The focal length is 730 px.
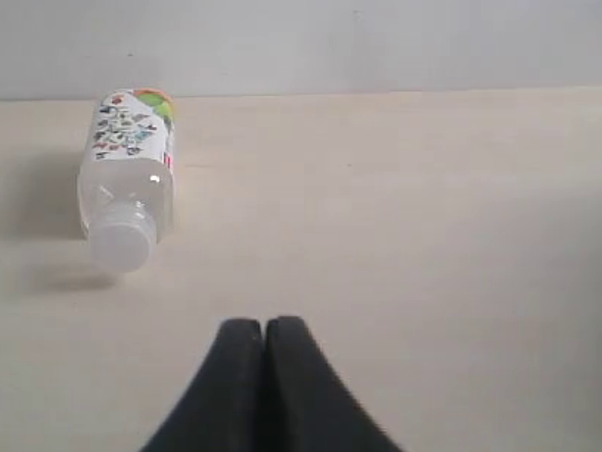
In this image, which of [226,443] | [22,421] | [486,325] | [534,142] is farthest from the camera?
[534,142]

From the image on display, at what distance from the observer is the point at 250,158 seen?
1.944 ft

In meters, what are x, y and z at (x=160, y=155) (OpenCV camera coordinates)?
(-0.088, -0.044, 0.448)

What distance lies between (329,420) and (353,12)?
61.0 centimetres

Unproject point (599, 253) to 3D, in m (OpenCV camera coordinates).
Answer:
(0.196, 0.017, 0.499)

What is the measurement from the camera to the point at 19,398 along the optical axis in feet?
1.25

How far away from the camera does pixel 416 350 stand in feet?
1.38

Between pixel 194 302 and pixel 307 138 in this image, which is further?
pixel 307 138

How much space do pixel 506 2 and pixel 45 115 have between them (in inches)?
17.10

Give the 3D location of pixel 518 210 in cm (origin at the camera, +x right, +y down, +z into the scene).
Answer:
(15.7, -1.2, 54.0)

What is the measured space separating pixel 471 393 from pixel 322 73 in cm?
38.2

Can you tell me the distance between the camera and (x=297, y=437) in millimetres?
84

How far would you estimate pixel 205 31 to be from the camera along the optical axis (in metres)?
0.66

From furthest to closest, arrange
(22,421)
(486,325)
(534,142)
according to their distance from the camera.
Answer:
(534,142) → (486,325) → (22,421)

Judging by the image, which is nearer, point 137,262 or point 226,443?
point 226,443

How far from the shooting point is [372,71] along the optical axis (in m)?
0.69

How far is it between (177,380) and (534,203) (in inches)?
11.76

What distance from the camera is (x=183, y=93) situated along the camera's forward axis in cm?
69.3

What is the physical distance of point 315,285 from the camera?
18.26 inches

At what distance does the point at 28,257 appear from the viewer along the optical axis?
48.0 centimetres

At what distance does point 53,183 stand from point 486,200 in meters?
0.33

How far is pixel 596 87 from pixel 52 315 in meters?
0.55

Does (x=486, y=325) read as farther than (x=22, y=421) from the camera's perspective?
Yes
